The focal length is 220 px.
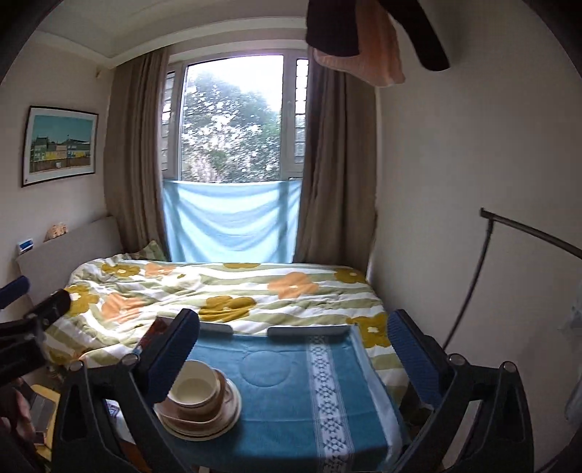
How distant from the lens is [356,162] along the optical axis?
1.461 metres

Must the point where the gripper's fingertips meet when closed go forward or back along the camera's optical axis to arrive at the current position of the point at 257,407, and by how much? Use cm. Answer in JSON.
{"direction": "forward", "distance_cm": 27.8}

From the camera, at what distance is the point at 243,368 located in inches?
20.63

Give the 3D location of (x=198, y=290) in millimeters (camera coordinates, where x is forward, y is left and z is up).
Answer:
(1231, 552, -248)

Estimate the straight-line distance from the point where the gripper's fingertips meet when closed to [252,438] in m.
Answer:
0.406

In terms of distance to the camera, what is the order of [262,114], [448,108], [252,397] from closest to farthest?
[252,397] → [448,108] → [262,114]

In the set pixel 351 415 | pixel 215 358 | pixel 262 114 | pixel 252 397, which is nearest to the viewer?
pixel 351 415

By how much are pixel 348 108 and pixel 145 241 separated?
1.948m

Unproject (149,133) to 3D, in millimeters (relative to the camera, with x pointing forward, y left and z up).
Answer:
(1347, 1130, 918)

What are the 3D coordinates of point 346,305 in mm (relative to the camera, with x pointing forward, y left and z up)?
(1147, -296, -302)

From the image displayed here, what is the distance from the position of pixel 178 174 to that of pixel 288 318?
4.839 ft

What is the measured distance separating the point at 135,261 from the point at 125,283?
0.411 meters

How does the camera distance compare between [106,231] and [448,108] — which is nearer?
[448,108]

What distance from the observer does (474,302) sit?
0.560 meters

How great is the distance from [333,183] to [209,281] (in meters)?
1.063

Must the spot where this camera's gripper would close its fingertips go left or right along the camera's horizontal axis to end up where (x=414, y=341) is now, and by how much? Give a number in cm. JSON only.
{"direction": "right", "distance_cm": 5.4}

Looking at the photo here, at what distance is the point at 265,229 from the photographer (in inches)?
71.11

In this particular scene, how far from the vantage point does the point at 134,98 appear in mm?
1183

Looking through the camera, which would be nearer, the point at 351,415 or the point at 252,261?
the point at 351,415

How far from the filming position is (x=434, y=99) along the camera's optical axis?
0.688 m

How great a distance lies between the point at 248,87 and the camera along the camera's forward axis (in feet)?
4.849

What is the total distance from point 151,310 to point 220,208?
1.013 metres

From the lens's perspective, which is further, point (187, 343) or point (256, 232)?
point (256, 232)

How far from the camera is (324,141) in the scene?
139.6 centimetres

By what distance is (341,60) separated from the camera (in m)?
0.590

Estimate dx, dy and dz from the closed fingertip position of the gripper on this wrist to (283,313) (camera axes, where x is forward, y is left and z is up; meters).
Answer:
(0.915, 0.037, -0.273)

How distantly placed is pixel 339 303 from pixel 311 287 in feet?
0.673
